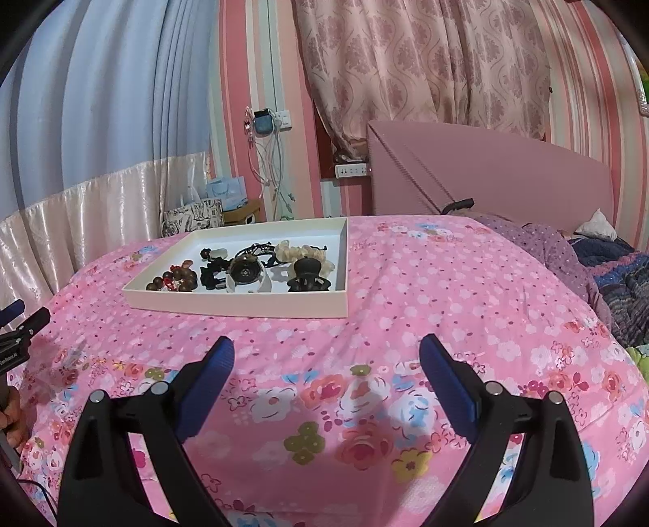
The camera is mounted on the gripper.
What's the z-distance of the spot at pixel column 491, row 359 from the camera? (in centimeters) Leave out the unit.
17.0
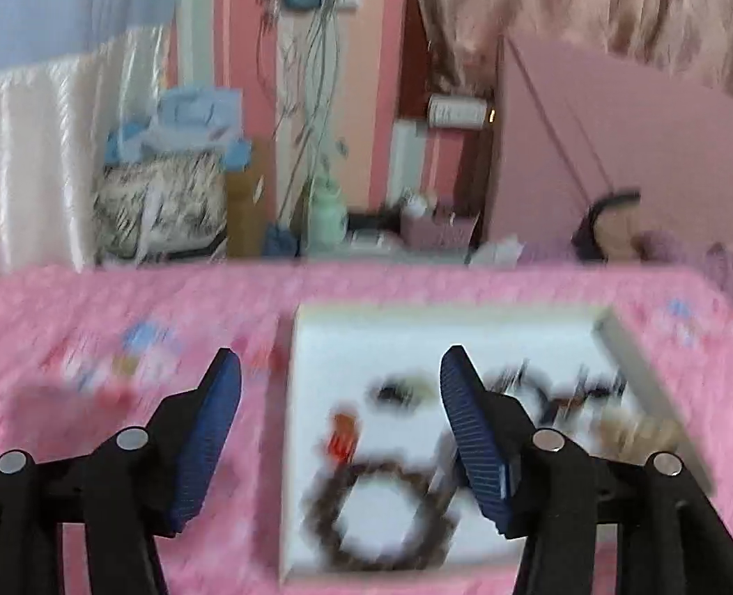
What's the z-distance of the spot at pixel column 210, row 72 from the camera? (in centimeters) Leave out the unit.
85.9
